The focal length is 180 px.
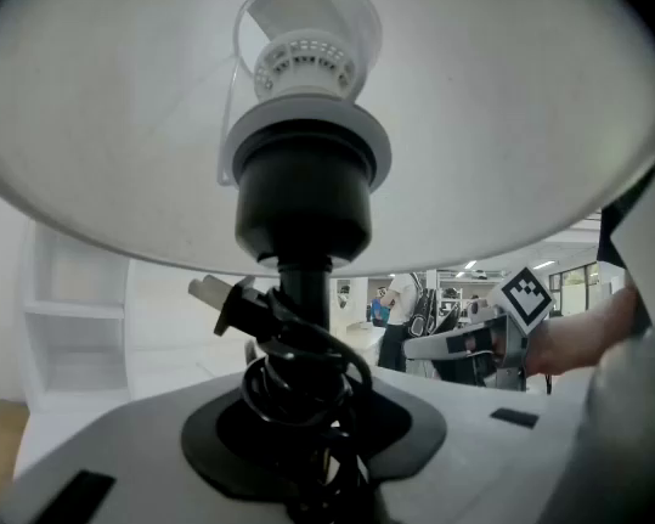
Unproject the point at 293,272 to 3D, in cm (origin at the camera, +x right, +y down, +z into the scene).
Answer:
(-1.6, 0.5, 8.5)

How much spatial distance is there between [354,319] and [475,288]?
11.651 feet

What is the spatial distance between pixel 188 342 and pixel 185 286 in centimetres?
23.7

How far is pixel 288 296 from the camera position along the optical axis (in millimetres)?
84

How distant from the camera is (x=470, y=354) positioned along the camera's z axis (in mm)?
189

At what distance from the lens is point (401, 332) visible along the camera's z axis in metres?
1.268

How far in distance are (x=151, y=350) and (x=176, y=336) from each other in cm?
11.7

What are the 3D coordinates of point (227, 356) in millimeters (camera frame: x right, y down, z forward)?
(-465, 442, 719)

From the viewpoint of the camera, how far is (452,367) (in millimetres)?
203

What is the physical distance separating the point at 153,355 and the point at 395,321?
1.436 meters

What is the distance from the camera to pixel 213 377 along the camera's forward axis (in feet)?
1.686

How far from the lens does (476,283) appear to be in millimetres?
3656

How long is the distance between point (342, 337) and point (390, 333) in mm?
390

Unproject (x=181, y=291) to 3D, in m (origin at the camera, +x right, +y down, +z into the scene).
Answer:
(-0.580, 0.107, 0.599)

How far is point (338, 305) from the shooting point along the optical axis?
1.664 meters

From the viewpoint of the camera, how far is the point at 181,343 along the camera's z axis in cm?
56.8

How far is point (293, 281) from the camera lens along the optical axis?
85 millimetres

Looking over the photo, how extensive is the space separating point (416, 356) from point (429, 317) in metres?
1.206
